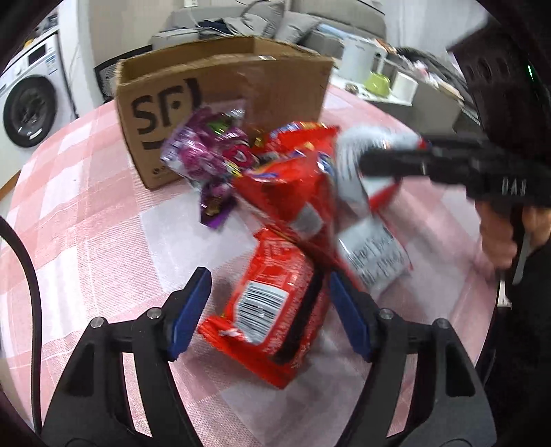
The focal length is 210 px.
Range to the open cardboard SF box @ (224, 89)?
15.8 cm
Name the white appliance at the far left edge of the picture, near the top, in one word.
Washer
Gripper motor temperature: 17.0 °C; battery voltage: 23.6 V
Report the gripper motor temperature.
The gripper motor temperature is 17.0 °C.
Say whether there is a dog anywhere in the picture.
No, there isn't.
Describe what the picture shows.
A black gripper is close to a pile of colourful snack packs on a pink and white checked cloth, with an open cardboard box behind them and a second black gripper with a hand by it on the right.
